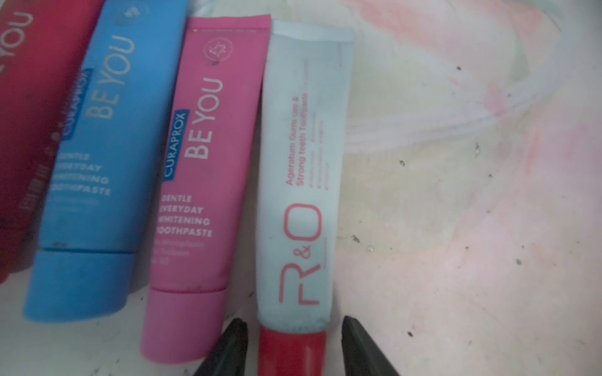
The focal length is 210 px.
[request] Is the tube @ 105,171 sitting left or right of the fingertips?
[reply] Left.
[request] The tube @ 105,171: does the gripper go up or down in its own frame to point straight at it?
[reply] Up.
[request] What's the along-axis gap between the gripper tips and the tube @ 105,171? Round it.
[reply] 2 cm.
